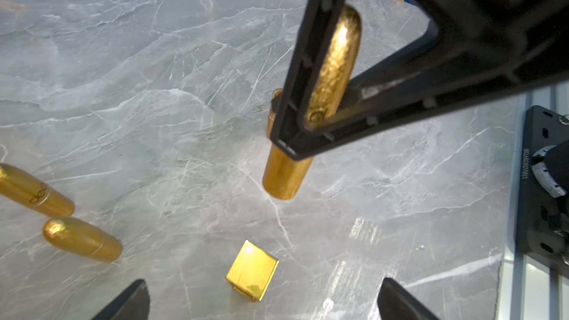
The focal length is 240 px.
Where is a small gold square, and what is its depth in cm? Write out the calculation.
Pixel: (252, 270)
Opposite edges: (234, 261), (270, 281)
Apparent size = √((270 - 234)² + (281 - 261)²) = 41 px
Actual size ≈ 2.2 cm
Depth = focal length · actual size / apparent size = 240 · 2.2 / 41 = 12.9 cm
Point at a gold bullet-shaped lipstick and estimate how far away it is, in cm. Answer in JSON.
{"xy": [9, 181], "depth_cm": 16.1}
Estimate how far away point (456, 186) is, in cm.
25.3
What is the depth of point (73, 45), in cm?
31.7
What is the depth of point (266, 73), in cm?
31.5
